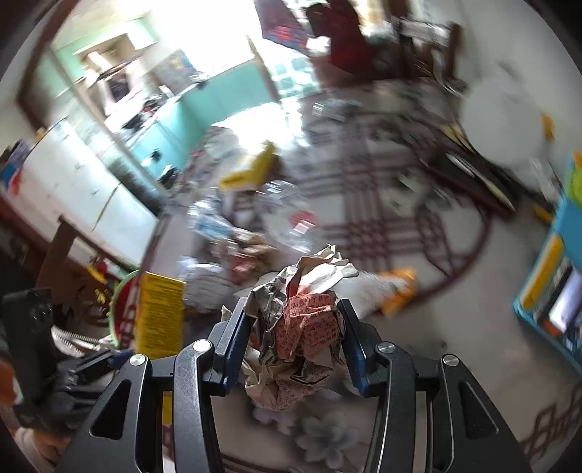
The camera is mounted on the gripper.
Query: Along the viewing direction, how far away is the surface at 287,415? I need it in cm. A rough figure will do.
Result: The camera is 19 centimetres from the surface at 287,415.
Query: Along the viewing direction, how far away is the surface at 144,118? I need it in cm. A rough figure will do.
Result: The camera is 182 centimetres from the surface at 144,118.
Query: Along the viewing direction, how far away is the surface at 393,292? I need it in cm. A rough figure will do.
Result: The camera is 19 centimetres from the surface at 393,292.
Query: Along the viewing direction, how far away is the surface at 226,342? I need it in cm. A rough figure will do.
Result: The camera is 8 centimetres from the surface at 226,342.
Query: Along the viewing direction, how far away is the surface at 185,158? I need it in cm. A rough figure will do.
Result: The camera is 221 centimetres from the surface at 185,158.
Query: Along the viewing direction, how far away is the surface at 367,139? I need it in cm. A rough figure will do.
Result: The camera is 37 centimetres from the surface at 367,139.
